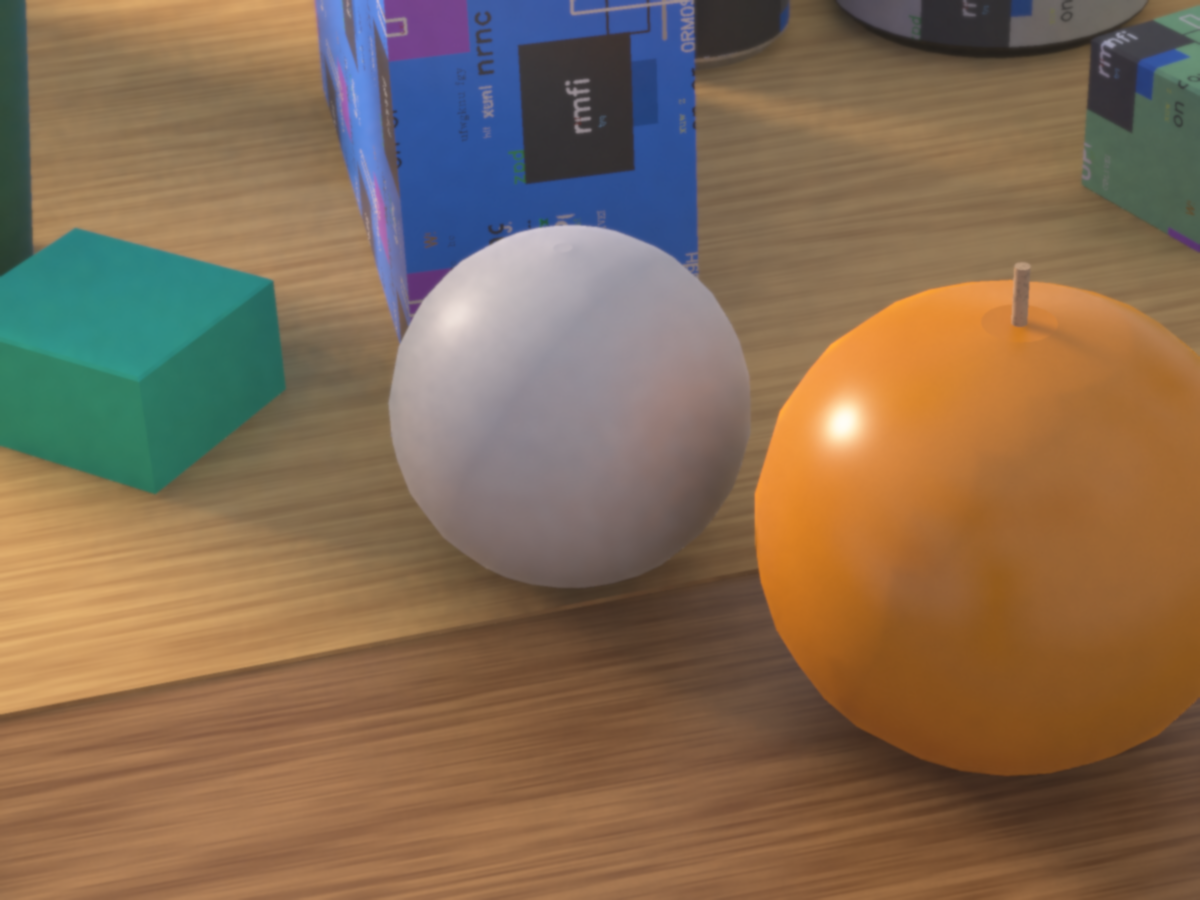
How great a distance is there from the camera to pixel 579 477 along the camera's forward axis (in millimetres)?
459

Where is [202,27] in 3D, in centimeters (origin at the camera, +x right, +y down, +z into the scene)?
(-10.6, -11.3, 72.1)

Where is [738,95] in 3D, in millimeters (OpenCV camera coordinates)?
(35, -89, 674)

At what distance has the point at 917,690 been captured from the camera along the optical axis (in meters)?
0.42

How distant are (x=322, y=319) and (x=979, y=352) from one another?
0.21m

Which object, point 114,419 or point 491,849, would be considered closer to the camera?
point 491,849

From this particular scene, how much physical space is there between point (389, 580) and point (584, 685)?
0.160 feet

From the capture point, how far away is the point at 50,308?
0.54 m

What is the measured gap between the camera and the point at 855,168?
25.12 inches

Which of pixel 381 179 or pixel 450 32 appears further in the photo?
pixel 381 179

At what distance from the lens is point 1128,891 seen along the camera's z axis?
426 mm

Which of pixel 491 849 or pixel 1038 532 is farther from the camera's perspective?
pixel 491 849

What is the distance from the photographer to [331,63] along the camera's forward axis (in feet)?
2.12

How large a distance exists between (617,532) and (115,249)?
0.490 ft

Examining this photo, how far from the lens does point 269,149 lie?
0.66m

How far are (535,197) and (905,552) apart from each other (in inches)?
6.07

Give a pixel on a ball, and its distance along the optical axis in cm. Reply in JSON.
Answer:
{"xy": [570, 407], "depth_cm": 45.7}

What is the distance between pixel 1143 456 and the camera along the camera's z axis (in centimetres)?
40.9
